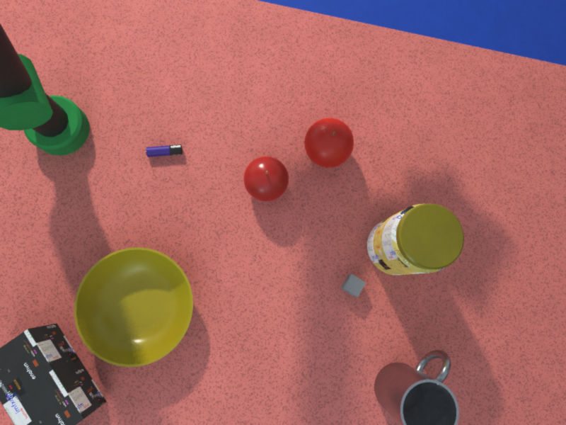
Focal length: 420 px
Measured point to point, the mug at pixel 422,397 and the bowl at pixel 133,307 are 16.2 in apart.
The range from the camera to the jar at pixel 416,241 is 18.6 in.
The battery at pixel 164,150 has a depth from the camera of 23.7 in.
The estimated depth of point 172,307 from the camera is 22.6 in.
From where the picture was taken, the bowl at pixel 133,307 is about 22.5 in away.
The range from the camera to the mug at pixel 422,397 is 22.3 in.
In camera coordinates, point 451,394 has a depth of 18.7 in.
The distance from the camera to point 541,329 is 23.7 in.
